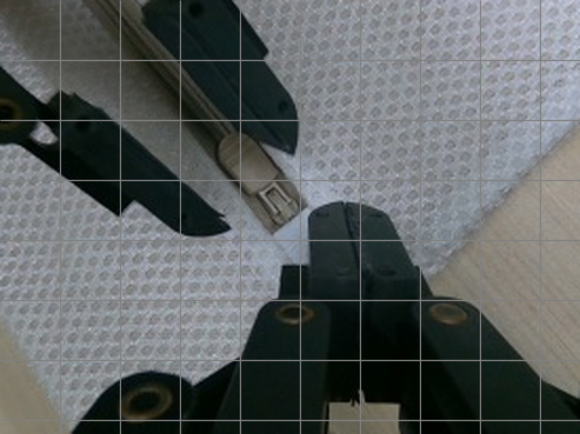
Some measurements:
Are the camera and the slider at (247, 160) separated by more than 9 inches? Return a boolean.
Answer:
False
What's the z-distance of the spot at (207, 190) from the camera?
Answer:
4.9 inches
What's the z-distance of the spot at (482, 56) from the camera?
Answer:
4.8 inches
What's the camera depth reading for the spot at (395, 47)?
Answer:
4.9 inches
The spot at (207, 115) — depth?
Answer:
5.0 inches
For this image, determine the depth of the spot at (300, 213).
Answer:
4.8 inches
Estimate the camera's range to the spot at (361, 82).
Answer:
4.9 inches
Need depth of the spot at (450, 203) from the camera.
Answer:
4.6 inches
